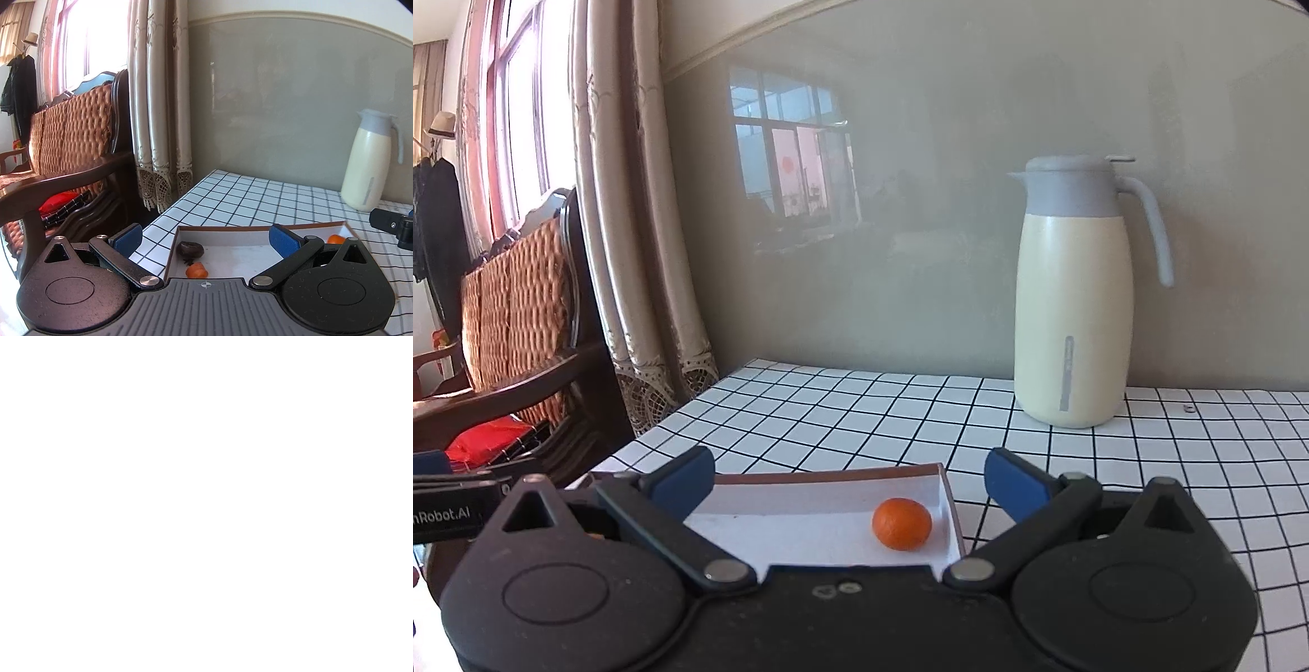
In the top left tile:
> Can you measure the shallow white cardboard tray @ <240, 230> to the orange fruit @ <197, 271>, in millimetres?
105 millimetres
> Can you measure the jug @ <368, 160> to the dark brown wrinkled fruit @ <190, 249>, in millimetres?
468 millimetres
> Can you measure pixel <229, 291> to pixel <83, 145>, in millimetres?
898 millimetres
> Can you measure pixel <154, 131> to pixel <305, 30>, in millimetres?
582 millimetres
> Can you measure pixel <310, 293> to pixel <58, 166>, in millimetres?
1235 millimetres
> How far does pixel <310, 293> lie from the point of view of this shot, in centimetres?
4.9 centimetres
